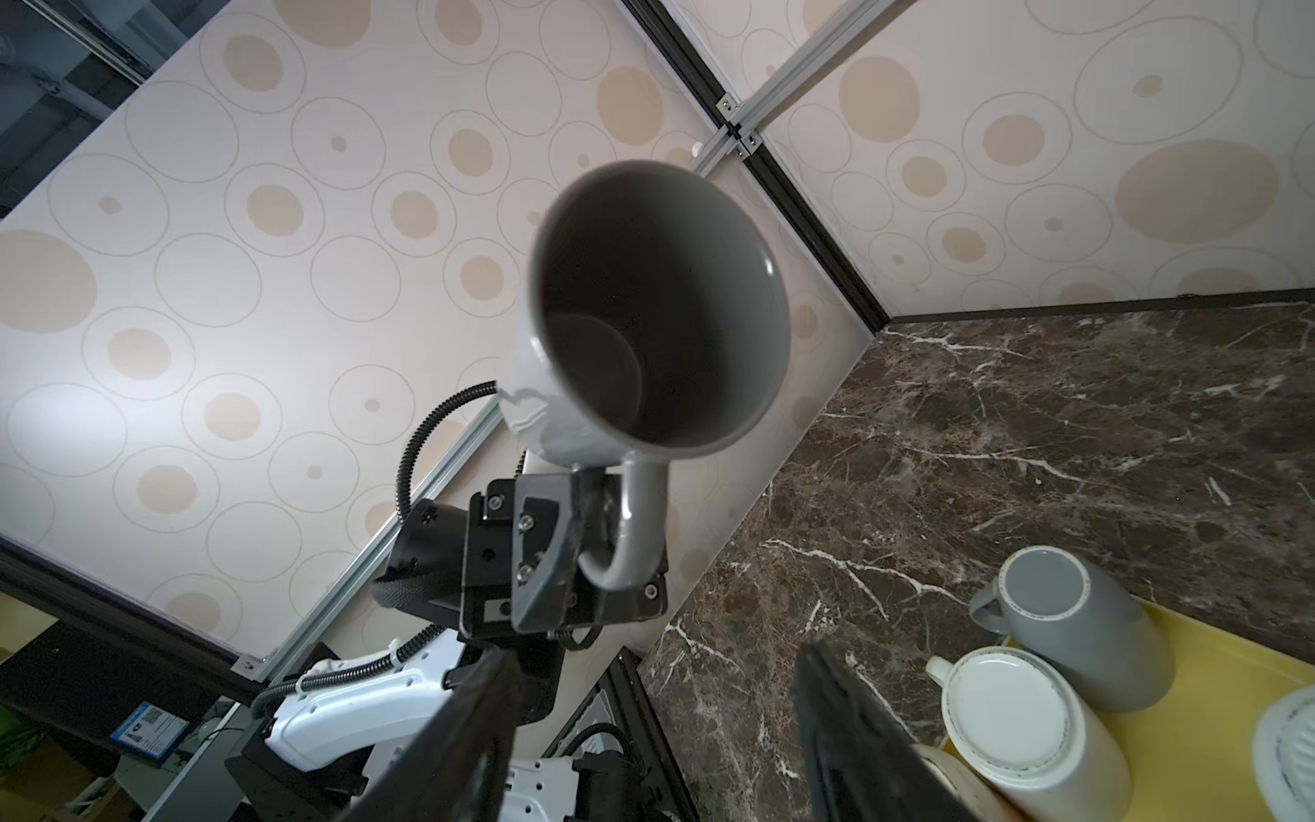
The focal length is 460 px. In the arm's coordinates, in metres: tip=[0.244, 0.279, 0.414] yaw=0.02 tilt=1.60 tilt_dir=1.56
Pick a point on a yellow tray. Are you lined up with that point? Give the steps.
Yellow tray: pixel (1185, 740)
Spot straight below the gripper: below the image
Gap right in the image ≈ 0.096 m
Gap up in the image ≈ 0.118 m
Image right, in the arm's axes = (cos(yaw), sin(yaw)) = (cos(0.02), sin(0.02)) = (1.000, 0.020)
Image up, in the arm's axes = (-sin(yaw), cos(yaw)) = (-0.020, 1.000)
Move = gap right × image right + gap up × image up = 0.096 × (1.000, 0.020) + 0.118 × (-0.020, 1.000) = (0.094, 0.120) m
New position = tip + move = (0.244, 0.279) + (0.094, 0.120) = (0.338, 0.399) m
Length of the move = √(0.094² + 0.120²) = 0.152 m
Lined up (within 0.02 m)? 0.152 ≥ 0.02, so no
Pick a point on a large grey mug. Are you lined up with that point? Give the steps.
Large grey mug: pixel (1070, 614)
Spot straight below the gripper: below the image
Gap right in the image ≈ 0.090 m
Gap up in the image ≈ 0.149 m
Image right, in the arm's axes = (cos(yaw), sin(yaw)) = (cos(0.02), sin(0.02)) = (1.000, 0.020)
Image up, in the arm's axes = (-sin(yaw), cos(yaw)) = (-0.020, 1.000)
Move = gap right × image right + gap up × image up = 0.090 × (1.000, 0.020) + 0.149 × (-0.020, 1.000) = (0.087, 0.151) m
New position = tip + move = (0.244, 0.279) + (0.087, 0.151) = (0.331, 0.430) m
Length of the move = √(0.087² + 0.151²) = 0.174 m
Lined up (within 0.02 m)? 0.174 ≥ 0.02, so no
